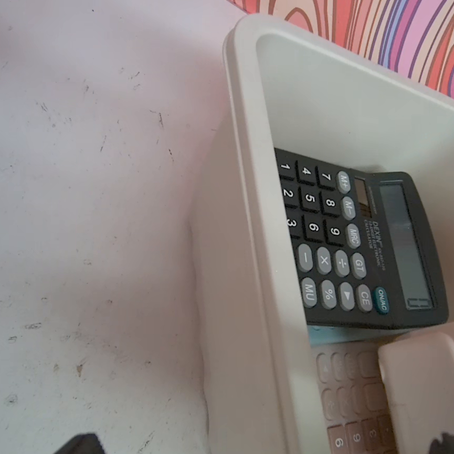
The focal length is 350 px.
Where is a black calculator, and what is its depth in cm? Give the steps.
Location: (363, 245)
Edge pixels: (349, 169), (378, 328)
Apparent span = sqrt((378 - 349)**2 + (328 - 169)**2) = 162 px
True span ~ 11.6 cm
Depth = focal length * true span / apparent span = 350 * 11.6 / 162 = 25.1 cm
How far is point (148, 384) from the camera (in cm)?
22.5
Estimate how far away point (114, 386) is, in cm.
21.6
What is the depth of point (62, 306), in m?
0.217
